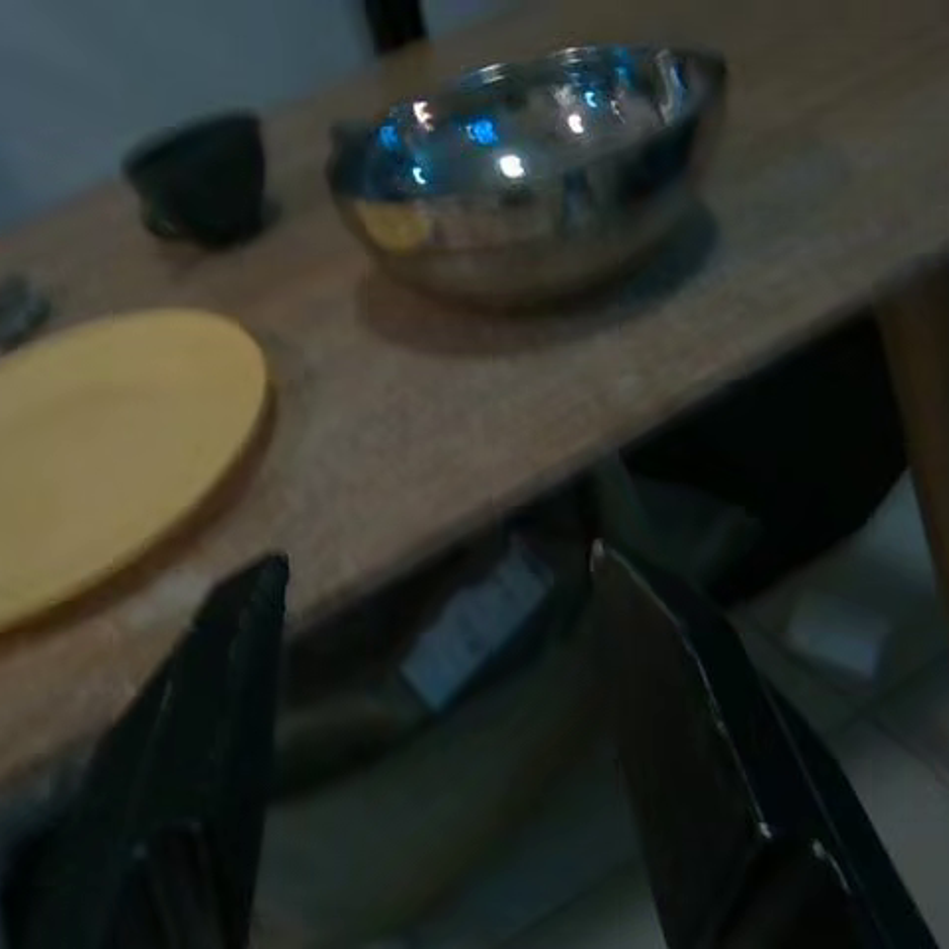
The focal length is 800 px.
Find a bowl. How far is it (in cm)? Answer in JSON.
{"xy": [570, 206], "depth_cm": 29.2}
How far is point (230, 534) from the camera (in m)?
0.29
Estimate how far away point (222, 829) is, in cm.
6.8
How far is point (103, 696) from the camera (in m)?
0.25
